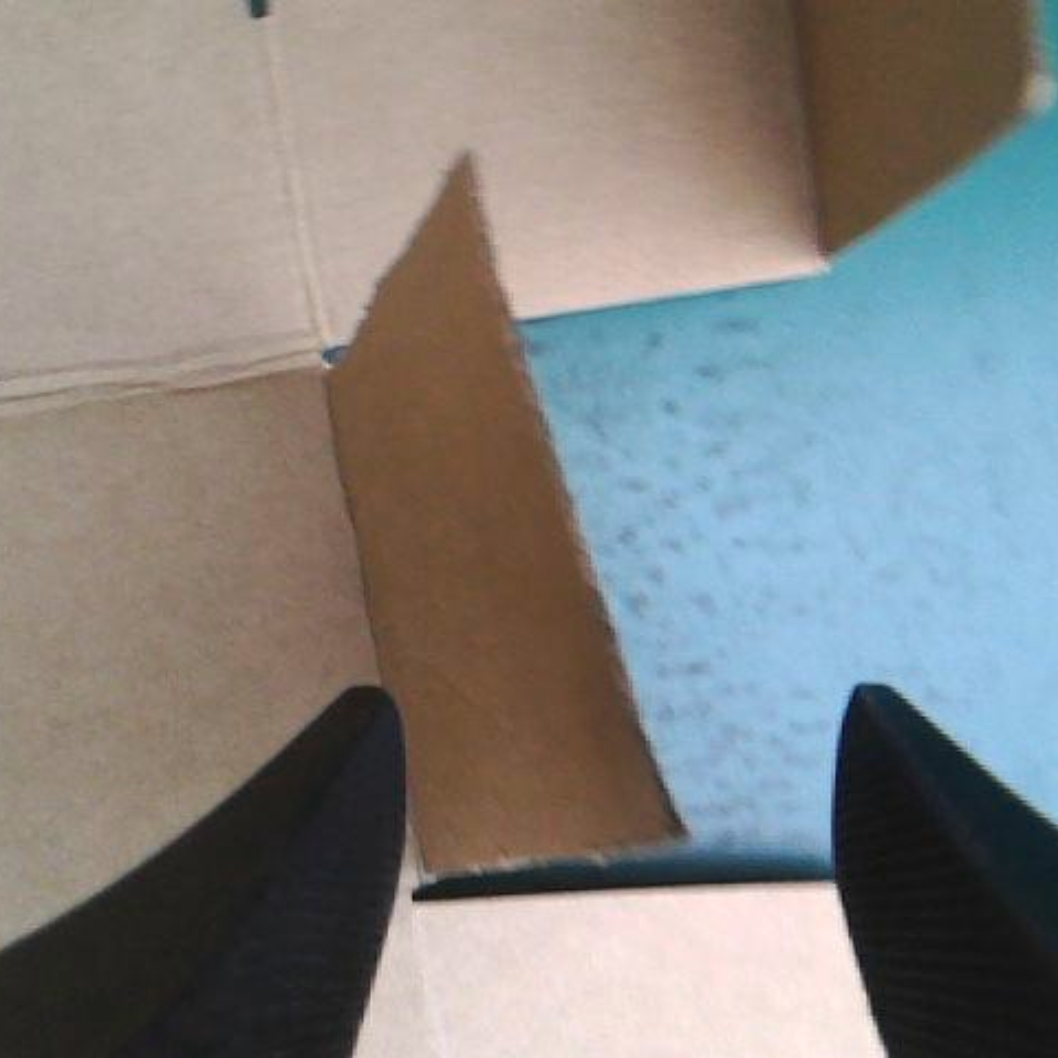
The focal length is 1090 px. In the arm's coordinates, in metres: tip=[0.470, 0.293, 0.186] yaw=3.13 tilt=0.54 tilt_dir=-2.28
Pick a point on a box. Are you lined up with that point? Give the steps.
Box: pixel (170, 519)
Spot straight below the gripper: (433, 661)
Offset right in the picture ≈ -0.047 m
Offset up in the picture ≈ 0.026 m
Picture right, in the arm's axes = (cos(yaw), sin(yaw)) = (cos(3.13), sin(3.13)) = (-1.000, 0.012)
Picture up, in the arm's axes = (-sin(yaw), cos(yaw)) = (-0.012, -1.000)
Move = offset right * picture right + offset up * picture up = -0.047 * (-1.000, 0.012) + 0.026 * (-0.012, -1.000) = (0.047, -0.027) m
Target = tip + move = (0.470, 0.293) + (0.047, -0.027) = (0.517, 0.266) m
Length of the move = sqrt(0.047^2 + (-0.027)^2) = 0.054 m
Lined up (within 0.02 m)? 0.054 >= 0.02, so no
